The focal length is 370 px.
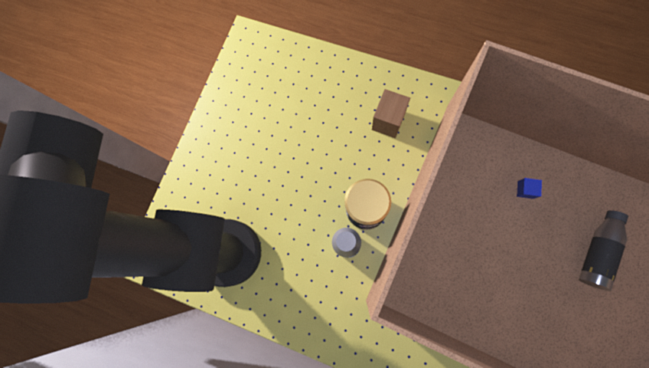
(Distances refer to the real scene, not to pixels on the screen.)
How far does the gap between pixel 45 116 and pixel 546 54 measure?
176.9 cm

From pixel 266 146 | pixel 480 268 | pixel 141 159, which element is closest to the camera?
pixel 480 268

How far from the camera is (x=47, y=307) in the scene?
1.53 meters

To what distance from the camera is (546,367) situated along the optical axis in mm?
618

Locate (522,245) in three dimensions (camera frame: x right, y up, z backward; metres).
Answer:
(0.350, -0.109, -0.660)

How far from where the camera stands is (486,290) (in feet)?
2.13

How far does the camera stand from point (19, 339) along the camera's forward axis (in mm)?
1517

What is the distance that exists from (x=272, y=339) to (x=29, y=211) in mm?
464

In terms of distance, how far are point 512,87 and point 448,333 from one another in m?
0.42

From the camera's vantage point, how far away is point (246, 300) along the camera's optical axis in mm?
683

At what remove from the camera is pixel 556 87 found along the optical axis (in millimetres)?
528

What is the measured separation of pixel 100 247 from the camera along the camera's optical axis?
14.23 inches

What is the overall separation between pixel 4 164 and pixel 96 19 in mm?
1770

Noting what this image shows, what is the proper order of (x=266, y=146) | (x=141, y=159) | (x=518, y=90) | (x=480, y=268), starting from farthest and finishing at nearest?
(x=141, y=159), (x=266, y=146), (x=480, y=268), (x=518, y=90)

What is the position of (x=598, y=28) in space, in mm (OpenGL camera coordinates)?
(1159, 655, -1578)

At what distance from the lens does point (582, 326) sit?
0.63 m

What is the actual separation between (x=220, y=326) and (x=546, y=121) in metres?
0.98

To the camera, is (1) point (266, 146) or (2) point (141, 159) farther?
(2) point (141, 159)

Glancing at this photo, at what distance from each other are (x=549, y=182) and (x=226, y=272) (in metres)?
0.60

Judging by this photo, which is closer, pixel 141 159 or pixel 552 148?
pixel 552 148

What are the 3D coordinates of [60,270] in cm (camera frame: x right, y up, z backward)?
(-22.4, -7.3, -31.6)

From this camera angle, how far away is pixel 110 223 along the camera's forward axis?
0.38 metres
